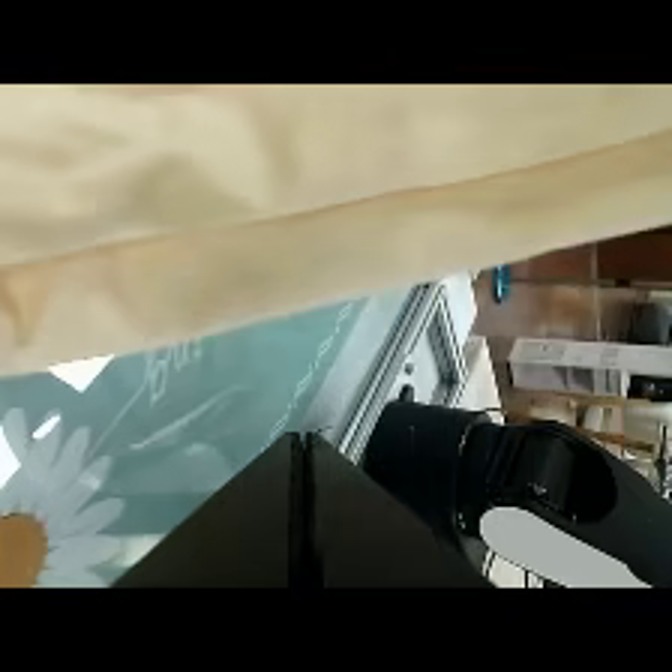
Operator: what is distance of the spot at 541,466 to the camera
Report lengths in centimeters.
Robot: Depth: 48.2 centimeters.
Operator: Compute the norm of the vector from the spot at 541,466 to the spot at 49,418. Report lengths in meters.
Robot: Around 0.325 meters.
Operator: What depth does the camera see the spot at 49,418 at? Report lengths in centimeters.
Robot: I'd estimate 29.4 centimeters.
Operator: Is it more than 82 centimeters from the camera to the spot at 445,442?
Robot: Nope.
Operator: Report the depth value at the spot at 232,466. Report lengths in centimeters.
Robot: That's 41.0 centimeters.
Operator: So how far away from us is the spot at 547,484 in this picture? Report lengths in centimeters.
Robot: Around 47.2 centimeters.
